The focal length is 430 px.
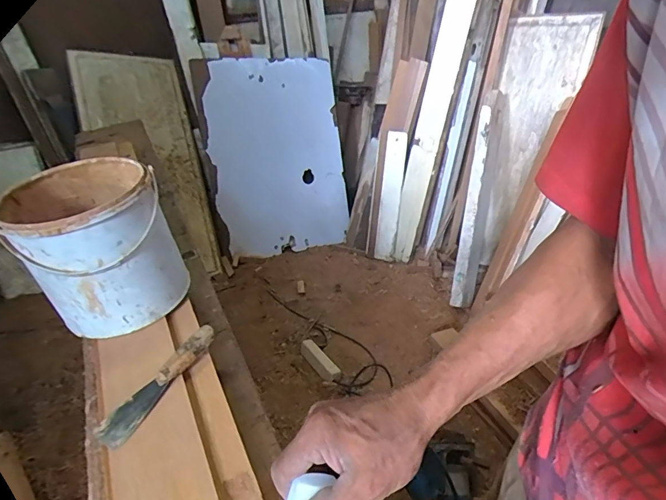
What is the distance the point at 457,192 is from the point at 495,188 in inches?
10.44

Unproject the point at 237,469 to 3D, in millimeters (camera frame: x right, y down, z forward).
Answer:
(-99, 231, 467)

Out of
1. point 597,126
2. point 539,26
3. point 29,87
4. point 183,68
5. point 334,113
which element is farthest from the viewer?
point 334,113

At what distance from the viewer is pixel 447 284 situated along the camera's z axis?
1.876m

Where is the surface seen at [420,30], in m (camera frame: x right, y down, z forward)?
(0.446, -1.105, 2.138)

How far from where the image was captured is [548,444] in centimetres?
41.0

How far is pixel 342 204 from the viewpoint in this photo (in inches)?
91.11

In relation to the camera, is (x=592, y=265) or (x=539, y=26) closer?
(x=592, y=265)

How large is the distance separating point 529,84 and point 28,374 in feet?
6.588

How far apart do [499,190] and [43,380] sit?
5.822 feet

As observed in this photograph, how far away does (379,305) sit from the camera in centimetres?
181.3

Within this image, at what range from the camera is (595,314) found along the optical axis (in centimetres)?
34.1

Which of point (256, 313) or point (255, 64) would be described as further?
point (255, 64)

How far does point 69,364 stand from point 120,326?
1.017m

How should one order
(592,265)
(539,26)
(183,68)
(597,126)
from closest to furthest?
(597,126), (592,265), (539,26), (183,68)

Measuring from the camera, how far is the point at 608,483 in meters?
0.258

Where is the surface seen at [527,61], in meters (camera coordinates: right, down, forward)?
(0.780, -0.754, 1.659)

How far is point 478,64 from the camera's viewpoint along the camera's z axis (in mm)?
1786

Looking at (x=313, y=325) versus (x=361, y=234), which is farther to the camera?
(x=361, y=234)

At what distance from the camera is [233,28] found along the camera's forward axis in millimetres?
2273

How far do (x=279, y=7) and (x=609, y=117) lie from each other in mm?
2542

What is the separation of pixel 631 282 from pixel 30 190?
71.2 centimetres

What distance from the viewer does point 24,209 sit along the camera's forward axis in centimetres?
62.8
